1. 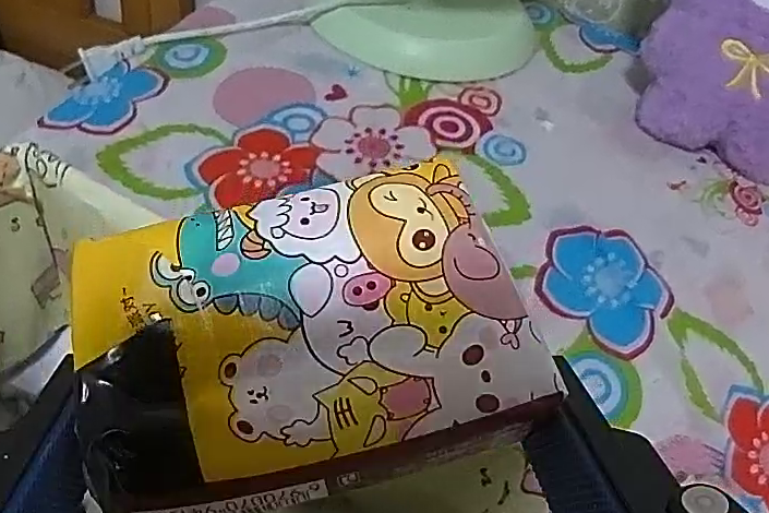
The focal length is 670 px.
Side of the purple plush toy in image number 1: right.
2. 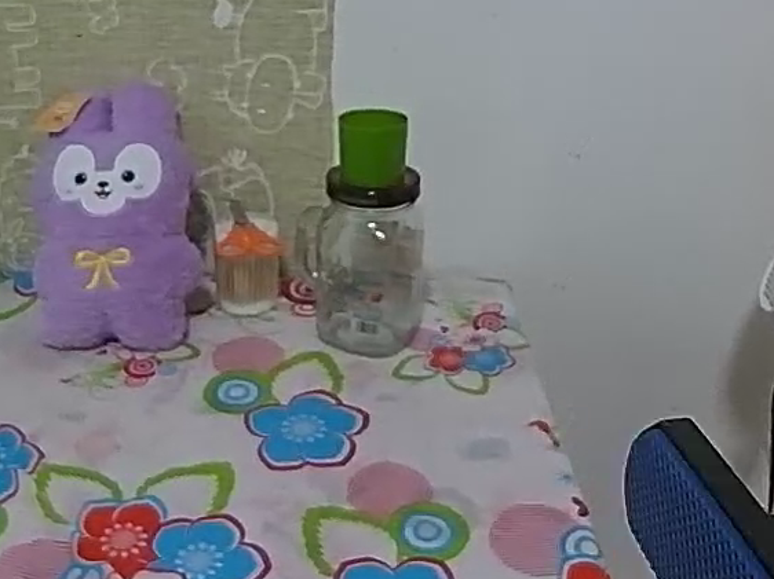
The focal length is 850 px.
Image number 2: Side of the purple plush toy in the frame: left.
